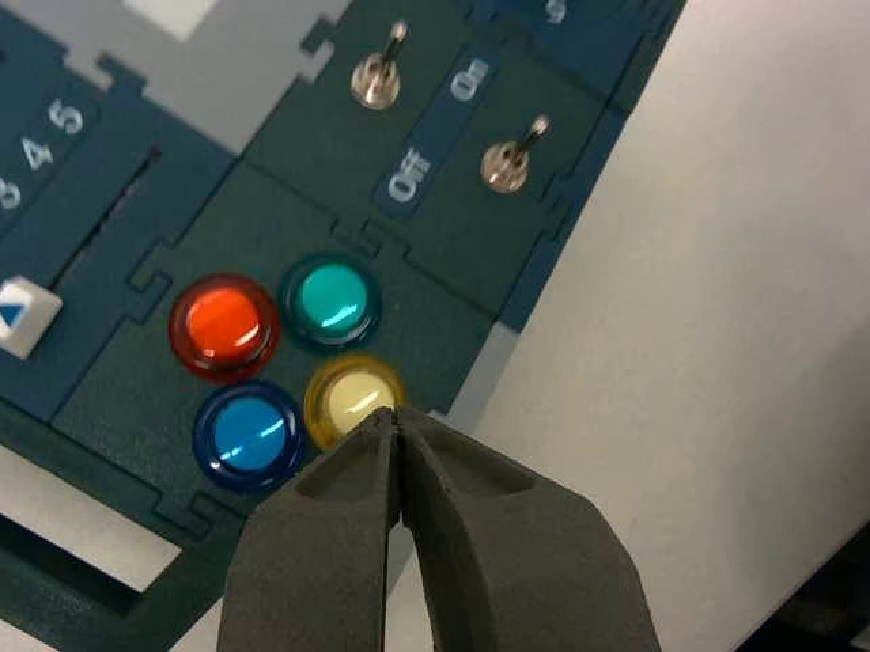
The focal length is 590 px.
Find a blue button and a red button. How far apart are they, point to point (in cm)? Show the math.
Blue button: at (249, 433), depth ≈ 16.7 cm
Red button: at (223, 326), depth ≈ 17.0 cm
Offset in the image plane ≈ 3.2 cm
Depth offset = 17.0 - 16.7 = 0.3 cm
Total distance = sqrt(offset in the image plane^2 + depth offset^2) = sqrt(3.2^2 + 0.3^2) = 3.2 cm
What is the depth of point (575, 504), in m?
0.083
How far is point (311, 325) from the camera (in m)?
0.176
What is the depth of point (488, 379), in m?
0.191
